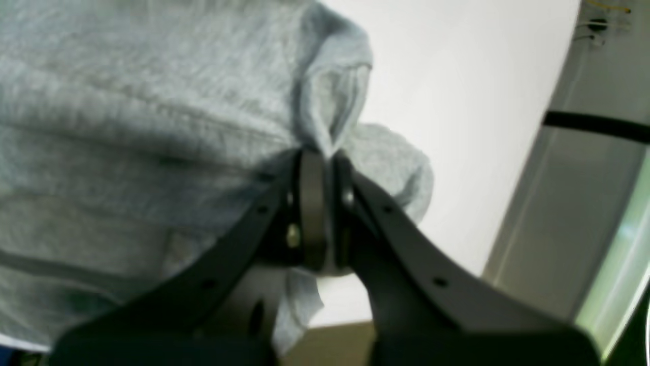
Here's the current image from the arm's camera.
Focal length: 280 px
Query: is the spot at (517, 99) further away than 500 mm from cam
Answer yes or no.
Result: no
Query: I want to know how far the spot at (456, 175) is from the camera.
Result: 249 mm
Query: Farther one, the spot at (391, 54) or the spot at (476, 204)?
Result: the spot at (476, 204)
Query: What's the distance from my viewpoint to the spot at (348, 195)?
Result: 95 mm
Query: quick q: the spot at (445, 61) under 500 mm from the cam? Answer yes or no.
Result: yes
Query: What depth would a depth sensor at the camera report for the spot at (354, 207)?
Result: 93 mm
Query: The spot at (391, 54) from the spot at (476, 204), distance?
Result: 170 mm
